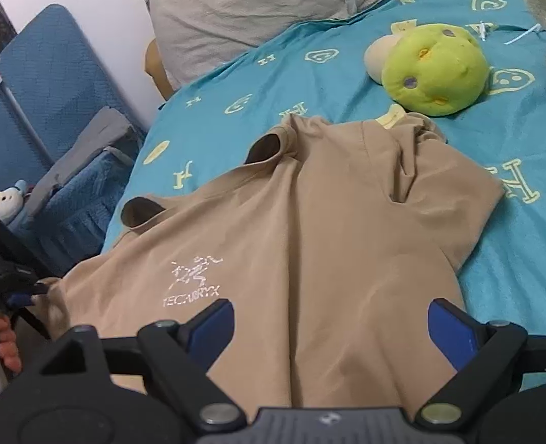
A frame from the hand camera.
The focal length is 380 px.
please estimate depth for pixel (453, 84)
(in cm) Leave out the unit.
37.0
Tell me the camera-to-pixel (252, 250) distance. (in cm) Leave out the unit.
33.7
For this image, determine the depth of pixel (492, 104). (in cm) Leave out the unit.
37.3
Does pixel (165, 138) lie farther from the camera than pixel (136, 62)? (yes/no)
no
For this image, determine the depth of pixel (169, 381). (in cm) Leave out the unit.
7.0
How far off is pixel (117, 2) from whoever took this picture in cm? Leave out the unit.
101.0
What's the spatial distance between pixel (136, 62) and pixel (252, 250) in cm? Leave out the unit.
107.2
